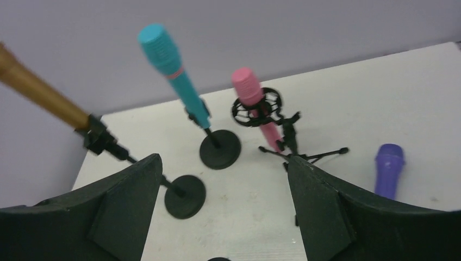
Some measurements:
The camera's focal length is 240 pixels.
Query: Down or up: in the picture, where is the purple microphone at 389,160 compared with the mic at 159,47?
Result: Down
Query: To get to the mic at 159,47, which way along the depth axis does the purple microphone at 389,160 move, closer to the camera or farther from it?
Result: Closer
Query: In the picture, would the purple microphone at 389,160 be moved right or left to get to the mic at 159,47?
Result: Left
